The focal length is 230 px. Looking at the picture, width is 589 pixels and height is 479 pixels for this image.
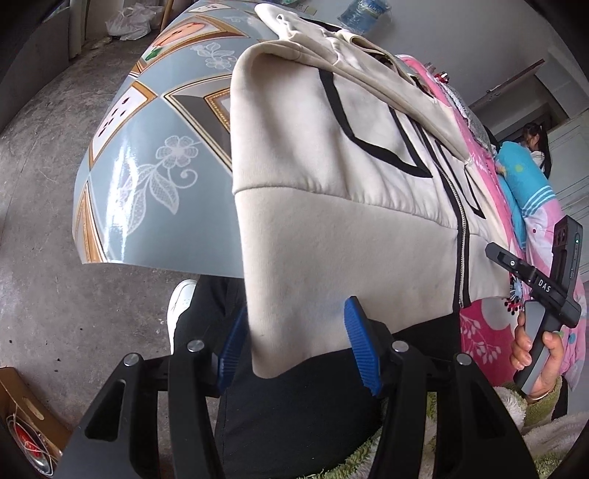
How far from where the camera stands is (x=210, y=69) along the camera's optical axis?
0.13 meters

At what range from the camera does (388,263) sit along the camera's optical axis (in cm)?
14.0

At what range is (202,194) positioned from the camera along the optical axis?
0.326 ft

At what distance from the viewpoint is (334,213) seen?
11.9 centimetres

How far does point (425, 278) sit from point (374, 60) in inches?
15.21

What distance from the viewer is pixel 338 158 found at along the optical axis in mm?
132

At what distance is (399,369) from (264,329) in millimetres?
61

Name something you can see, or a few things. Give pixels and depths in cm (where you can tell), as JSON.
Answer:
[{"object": "cardboard box", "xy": [21, 405]}, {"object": "glossy blue-grey patterned cover", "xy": [147, 165], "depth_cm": 9.3}]

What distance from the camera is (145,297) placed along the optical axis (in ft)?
1.51

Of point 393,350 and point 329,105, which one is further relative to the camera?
point 329,105

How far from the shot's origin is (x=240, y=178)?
101 millimetres

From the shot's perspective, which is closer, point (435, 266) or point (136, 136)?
point (136, 136)

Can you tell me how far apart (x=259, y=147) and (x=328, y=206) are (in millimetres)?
48

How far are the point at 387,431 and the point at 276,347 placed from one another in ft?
0.23

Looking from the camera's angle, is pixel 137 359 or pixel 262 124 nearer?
pixel 137 359

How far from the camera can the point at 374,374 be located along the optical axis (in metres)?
0.07

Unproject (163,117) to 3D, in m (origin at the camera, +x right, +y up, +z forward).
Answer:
(-0.079, 0.079, 0.103)

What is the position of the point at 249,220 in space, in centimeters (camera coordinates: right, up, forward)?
(-2.0, 1.2, 10.0)
